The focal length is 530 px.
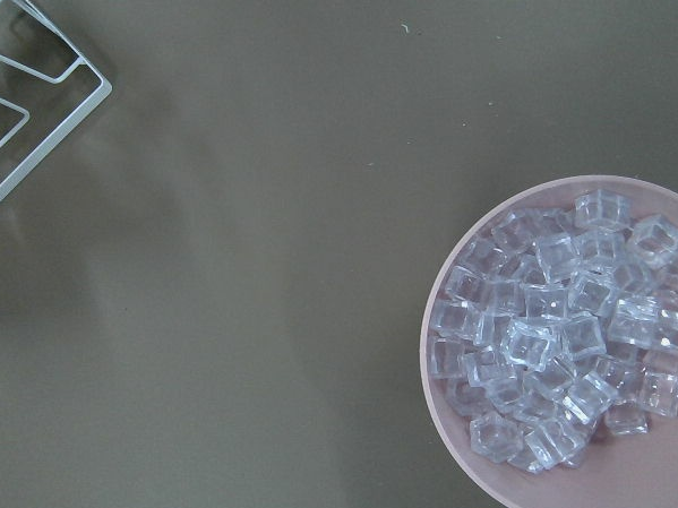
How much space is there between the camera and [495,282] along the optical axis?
1.083 feet

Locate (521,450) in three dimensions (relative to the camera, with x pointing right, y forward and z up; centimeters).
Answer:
(11.6, 33.4, -12.6)

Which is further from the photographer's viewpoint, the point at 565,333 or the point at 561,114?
the point at 561,114

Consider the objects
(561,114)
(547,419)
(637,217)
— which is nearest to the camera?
(637,217)

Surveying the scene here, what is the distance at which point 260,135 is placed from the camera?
397 millimetres

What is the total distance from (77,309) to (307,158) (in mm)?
207

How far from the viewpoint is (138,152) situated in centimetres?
39.9

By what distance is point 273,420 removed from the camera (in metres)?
0.394

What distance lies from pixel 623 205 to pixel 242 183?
257 millimetres

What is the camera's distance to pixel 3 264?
0.401 metres

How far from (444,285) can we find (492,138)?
13.7 centimetres

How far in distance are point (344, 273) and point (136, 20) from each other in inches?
9.74

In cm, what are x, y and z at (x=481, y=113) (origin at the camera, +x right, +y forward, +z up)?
(10.6, 39.2, 10.5)

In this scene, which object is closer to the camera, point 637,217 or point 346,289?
point 637,217

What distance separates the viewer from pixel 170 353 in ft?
1.301

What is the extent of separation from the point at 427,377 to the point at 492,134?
0.646 feet

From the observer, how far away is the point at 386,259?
1.288 feet

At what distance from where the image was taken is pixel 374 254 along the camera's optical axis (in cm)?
39.3

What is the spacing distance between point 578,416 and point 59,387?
371 millimetres

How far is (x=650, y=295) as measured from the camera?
12.67 inches

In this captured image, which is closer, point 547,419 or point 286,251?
point 547,419

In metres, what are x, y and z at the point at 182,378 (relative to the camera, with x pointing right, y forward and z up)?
(-0.117, 0.396, -0.093)

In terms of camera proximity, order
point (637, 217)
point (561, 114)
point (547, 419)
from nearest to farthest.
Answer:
point (637, 217) < point (547, 419) < point (561, 114)
